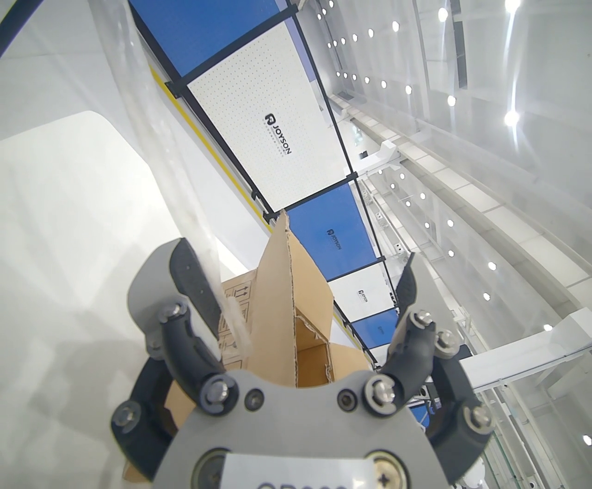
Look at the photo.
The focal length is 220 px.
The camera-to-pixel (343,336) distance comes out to 392 cm.
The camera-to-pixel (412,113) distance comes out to 851 cm.
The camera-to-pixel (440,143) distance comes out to 791 cm.
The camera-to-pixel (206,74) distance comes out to 173 cm.
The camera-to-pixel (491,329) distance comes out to 705 cm.
